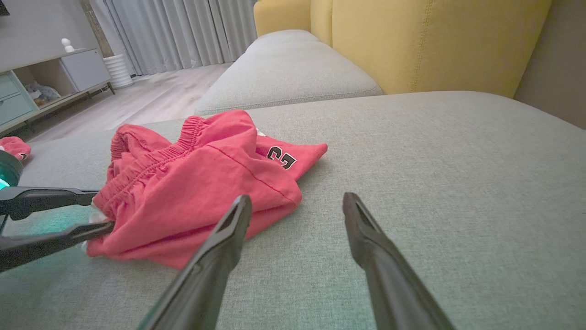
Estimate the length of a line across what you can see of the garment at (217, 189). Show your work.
Physical size ≈ 18.2 cm
Edge pixels: (107, 175), (300, 201)
Size in pixels = √((300 - 107)² + (201 - 175)²) = 195 px
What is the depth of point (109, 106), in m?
2.18
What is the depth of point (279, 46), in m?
1.26
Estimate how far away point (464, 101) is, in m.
0.37
